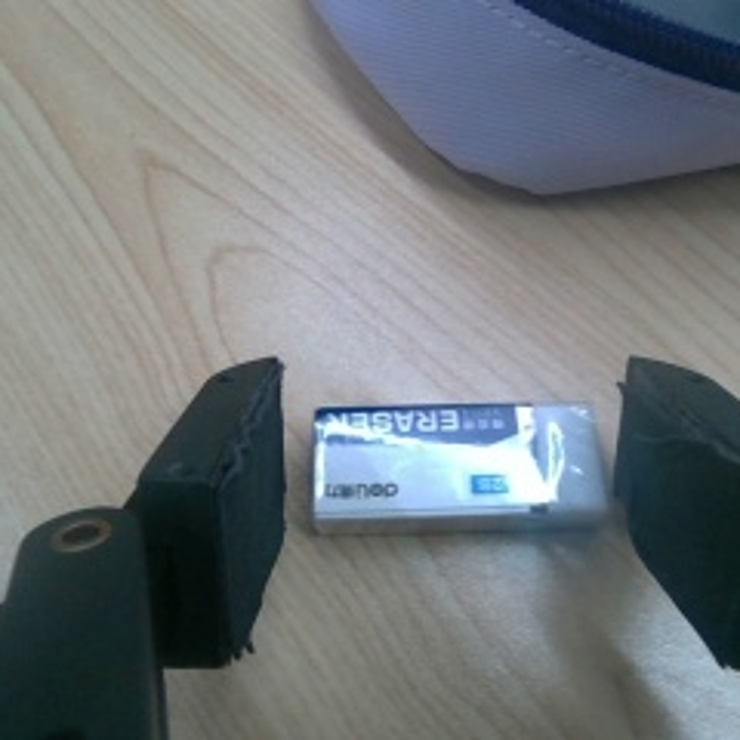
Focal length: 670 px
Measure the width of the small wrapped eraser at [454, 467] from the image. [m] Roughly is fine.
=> 0.02 metres.
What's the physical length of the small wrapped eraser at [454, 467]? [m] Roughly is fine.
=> 0.04 metres.
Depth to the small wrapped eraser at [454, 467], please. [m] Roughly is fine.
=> 0.10 metres.
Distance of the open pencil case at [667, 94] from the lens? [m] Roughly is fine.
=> 0.11 metres.
